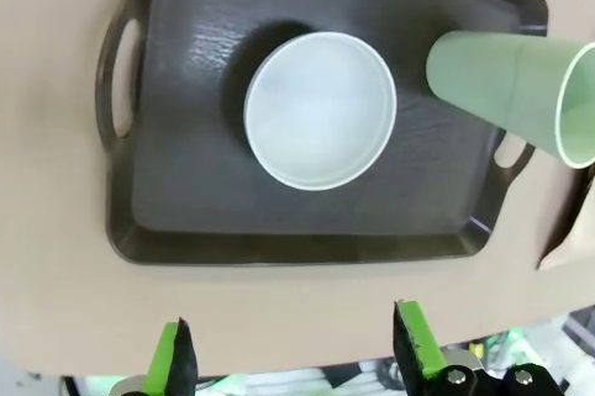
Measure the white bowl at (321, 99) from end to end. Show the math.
True size ≈ 12.6 cm
Edges: (320, 32), (320, 189)
Apparent size = 189 - 32 = 157 px
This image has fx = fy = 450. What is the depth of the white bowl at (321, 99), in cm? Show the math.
Distance from the camera = focal length * true size / apparent size = 450 * 12.6 / 157 = 36.1 cm
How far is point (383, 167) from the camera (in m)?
0.43
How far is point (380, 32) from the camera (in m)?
0.38
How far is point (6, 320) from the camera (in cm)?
35.0
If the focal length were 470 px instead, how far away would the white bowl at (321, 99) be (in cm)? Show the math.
Distance from the camera = focal length * true size / apparent size = 470 * 12.6 / 157 = 37.7 cm
